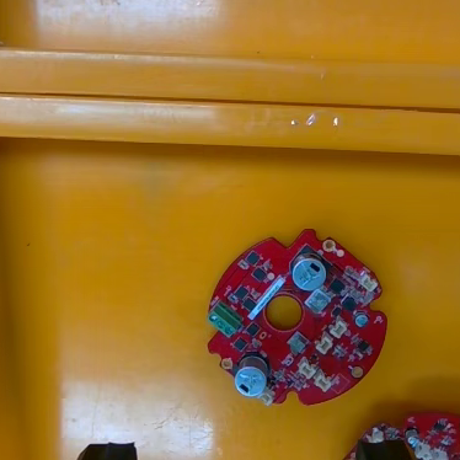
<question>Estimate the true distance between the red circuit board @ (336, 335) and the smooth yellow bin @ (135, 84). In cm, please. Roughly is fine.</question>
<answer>About 16 cm.</answer>
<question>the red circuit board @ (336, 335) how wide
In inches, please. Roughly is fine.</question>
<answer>About 4 in.</answer>
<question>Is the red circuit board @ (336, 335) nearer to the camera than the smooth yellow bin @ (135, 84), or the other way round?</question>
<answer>The smooth yellow bin.</answer>
